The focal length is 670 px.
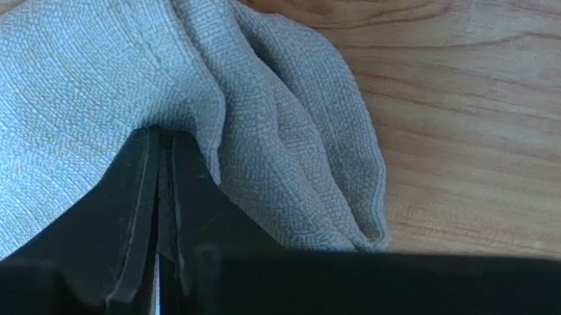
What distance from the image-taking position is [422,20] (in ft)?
0.454

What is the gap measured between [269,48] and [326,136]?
23mm

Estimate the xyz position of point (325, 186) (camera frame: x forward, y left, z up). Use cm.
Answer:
(14.8, -0.9, -0.6)

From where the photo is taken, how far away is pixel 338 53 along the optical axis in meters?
0.143

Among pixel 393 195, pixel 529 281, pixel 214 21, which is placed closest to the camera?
pixel 529 281

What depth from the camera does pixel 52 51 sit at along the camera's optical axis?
14.1 cm

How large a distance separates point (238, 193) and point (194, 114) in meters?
0.019

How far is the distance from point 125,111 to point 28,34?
0.091 ft

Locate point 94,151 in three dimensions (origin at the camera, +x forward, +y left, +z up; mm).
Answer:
(151, 43, 1)

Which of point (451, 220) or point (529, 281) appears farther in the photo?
point (451, 220)

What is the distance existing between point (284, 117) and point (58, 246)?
0.069 m

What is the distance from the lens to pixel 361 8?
13.8 centimetres

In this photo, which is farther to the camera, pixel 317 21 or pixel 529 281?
pixel 317 21

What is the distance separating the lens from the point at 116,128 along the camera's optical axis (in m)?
0.146

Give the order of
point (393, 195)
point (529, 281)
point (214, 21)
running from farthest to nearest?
point (393, 195) → point (214, 21) → point (529, 281)

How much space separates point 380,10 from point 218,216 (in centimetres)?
6.3

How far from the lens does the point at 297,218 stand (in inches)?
5.50

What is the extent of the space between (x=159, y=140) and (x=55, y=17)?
0.117ft

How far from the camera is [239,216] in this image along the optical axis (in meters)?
0.097

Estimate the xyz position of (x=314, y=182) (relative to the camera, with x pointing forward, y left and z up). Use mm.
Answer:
(147, -7, -5)

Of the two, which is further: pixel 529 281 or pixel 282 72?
pixel 282 72

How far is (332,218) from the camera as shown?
14.6 centimetres

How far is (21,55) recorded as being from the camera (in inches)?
5.61
